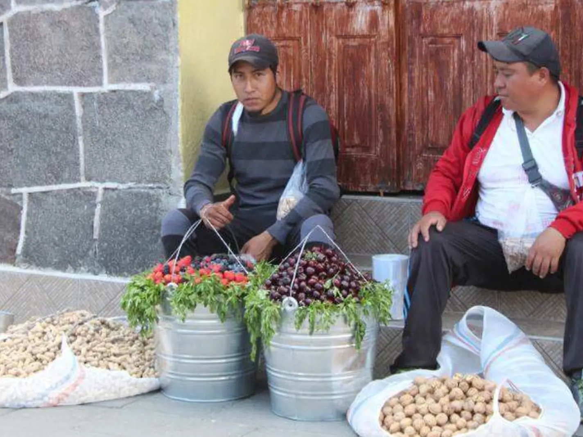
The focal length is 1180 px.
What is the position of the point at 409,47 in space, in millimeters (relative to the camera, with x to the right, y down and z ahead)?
(611, -888, 6110)

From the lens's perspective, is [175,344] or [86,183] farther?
[86,183]

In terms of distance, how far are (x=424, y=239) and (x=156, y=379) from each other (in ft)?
4.46

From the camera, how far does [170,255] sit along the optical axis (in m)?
5.62

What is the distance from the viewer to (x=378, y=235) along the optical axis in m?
6.07

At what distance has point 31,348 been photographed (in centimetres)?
539

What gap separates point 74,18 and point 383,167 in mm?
1819

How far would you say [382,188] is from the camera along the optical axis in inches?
247

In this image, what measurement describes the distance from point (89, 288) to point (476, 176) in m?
2.26

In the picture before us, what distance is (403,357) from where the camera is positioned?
503cm

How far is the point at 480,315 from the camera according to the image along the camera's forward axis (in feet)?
17.5

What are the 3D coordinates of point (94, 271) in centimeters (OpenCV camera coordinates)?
(-107, 29, 639)

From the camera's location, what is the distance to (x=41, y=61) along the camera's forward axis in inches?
250

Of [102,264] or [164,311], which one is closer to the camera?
[164,311]

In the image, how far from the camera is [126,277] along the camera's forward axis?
6.29m

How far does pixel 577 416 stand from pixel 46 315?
3073mm

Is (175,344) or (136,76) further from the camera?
(136,76)

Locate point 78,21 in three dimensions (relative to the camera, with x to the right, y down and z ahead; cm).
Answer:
(-112, -104, 621)

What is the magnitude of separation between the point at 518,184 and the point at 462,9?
1.22 meters

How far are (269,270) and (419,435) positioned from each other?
1.09m

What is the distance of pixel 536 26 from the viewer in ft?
19.1
